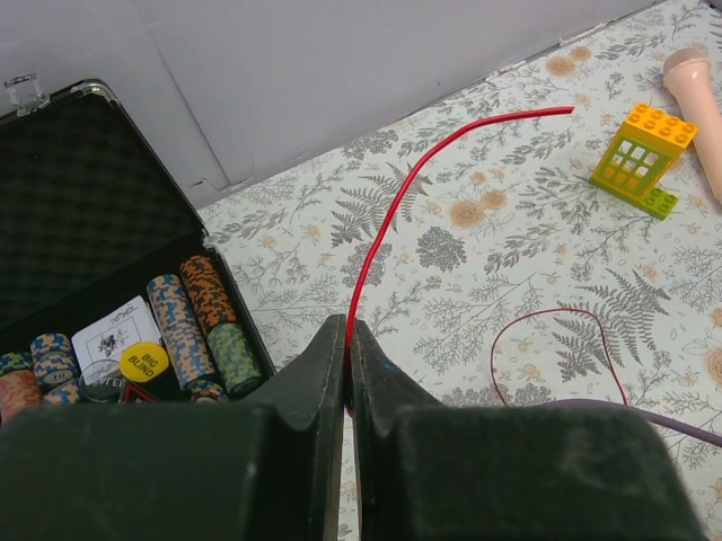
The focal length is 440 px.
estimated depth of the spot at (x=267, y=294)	21.1 inches
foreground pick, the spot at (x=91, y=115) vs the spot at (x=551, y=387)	the spot at (x=91, y=115)
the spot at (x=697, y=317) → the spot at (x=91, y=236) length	25.9 inches
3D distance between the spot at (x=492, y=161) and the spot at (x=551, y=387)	11.6 inches
